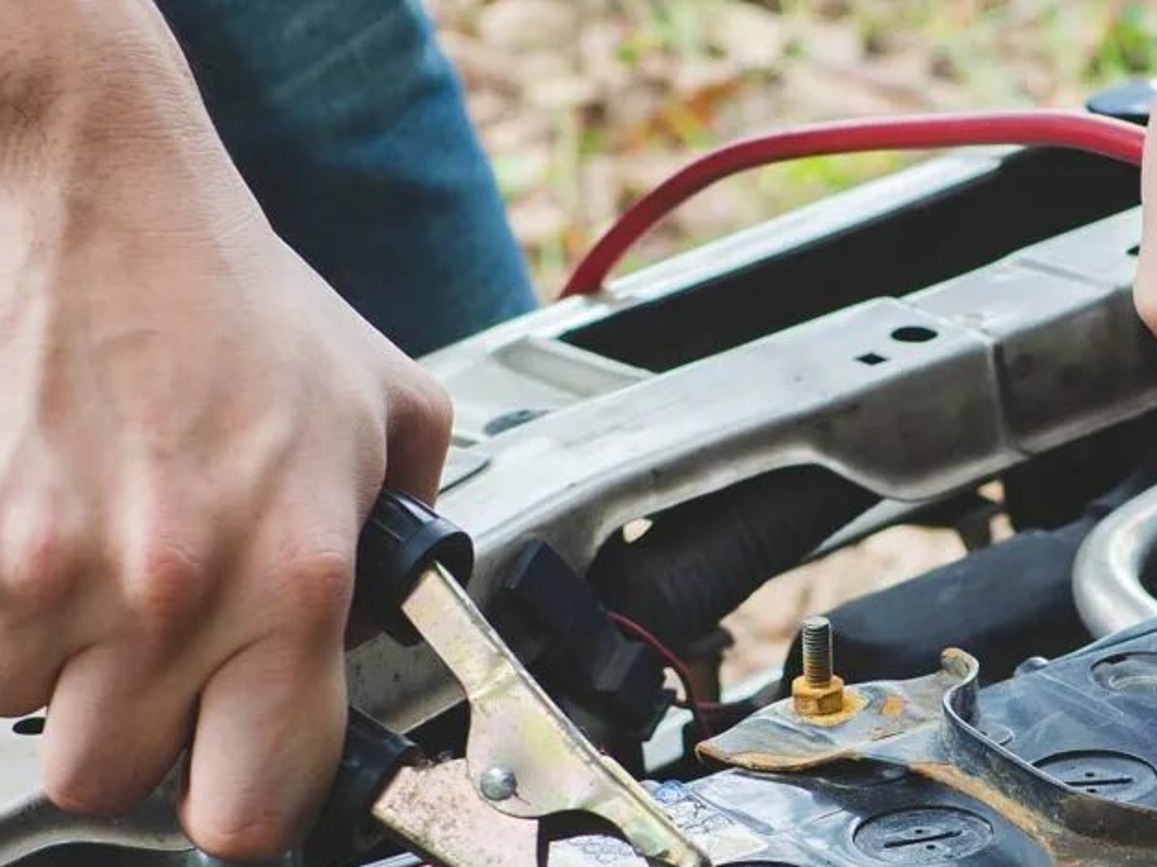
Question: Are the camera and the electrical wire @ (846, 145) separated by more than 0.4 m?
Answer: yes

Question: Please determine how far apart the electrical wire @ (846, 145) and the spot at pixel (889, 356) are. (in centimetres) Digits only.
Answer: 13.7

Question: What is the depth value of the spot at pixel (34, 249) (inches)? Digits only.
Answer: 30.2

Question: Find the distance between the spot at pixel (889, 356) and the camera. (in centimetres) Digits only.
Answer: 98.9

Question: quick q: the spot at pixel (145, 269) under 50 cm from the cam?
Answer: no

